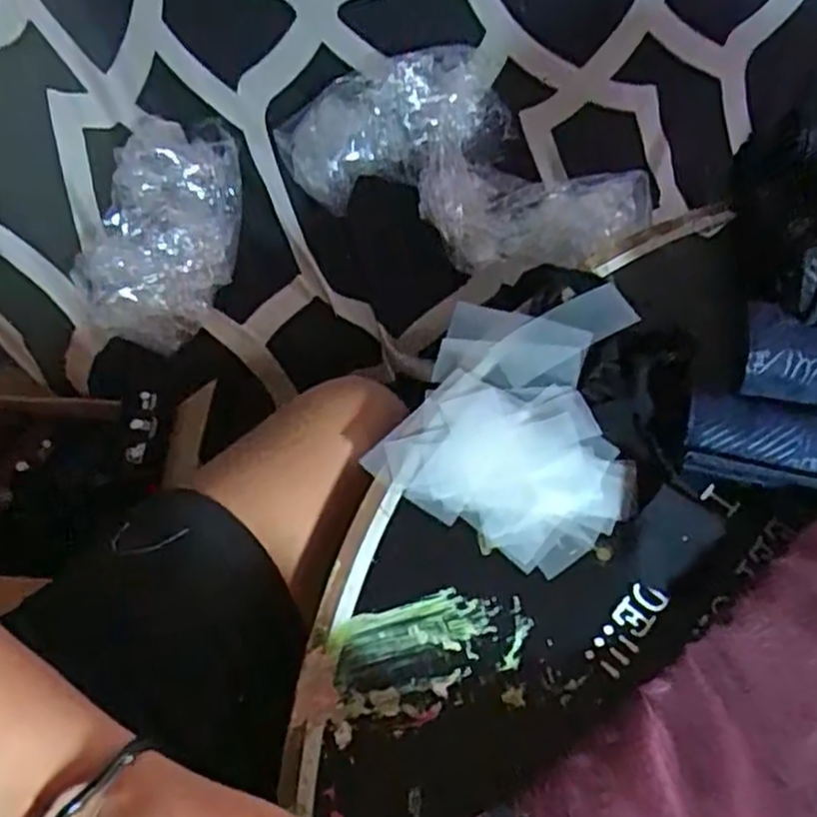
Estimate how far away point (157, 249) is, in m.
0.923
